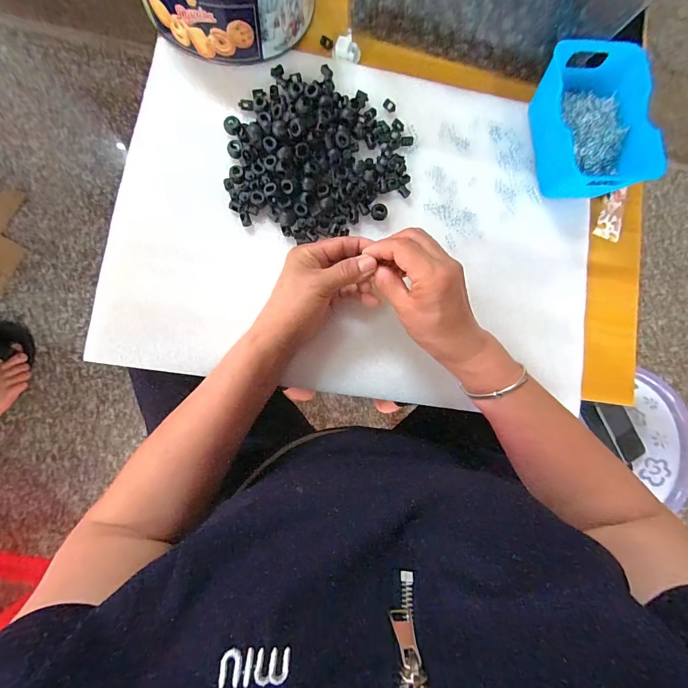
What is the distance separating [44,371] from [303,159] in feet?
2.829

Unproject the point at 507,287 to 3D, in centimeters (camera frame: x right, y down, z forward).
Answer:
(18.8, -6.5, 40.5)

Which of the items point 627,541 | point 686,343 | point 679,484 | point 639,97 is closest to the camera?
point 627,541

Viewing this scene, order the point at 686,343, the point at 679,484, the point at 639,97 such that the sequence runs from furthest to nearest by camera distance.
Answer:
the point at 686,343 → the point at 679,484 → the point at 639,97

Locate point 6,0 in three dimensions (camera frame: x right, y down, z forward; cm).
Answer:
(-91.1, -92.6, 95.0)

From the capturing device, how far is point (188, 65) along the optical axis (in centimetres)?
39.1

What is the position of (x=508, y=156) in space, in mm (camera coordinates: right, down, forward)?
(194, -222, 415)

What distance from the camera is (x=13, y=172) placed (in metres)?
0.891

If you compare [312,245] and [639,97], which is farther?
[639,97]

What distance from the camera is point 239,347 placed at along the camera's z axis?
0.318 m

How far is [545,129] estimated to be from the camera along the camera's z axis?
39.1cm

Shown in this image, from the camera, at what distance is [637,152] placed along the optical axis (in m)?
0.383

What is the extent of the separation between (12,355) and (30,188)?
0.429m

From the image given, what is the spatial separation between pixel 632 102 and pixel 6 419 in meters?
1.248

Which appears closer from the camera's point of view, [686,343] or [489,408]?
[489,408]

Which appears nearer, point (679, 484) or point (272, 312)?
point (272, 312)

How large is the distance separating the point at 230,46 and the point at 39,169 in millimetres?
843

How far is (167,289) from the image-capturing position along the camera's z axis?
35.8cm

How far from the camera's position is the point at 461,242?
0.399 m

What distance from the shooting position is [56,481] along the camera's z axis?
2.702ft

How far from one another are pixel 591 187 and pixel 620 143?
73 mm

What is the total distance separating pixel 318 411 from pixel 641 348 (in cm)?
94.4

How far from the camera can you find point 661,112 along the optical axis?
3.806 ft
